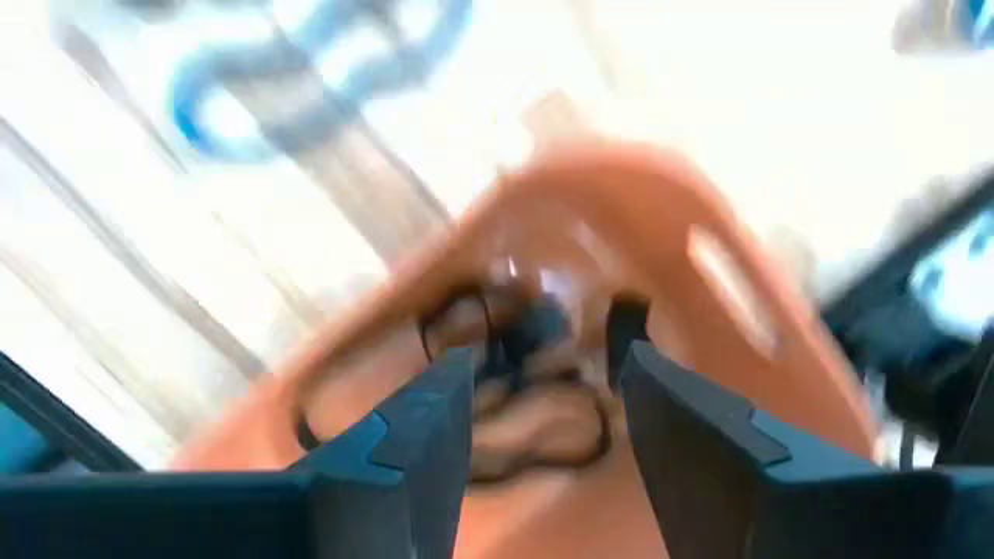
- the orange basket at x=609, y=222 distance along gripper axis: 160 mm
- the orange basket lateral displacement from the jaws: right 42 mm
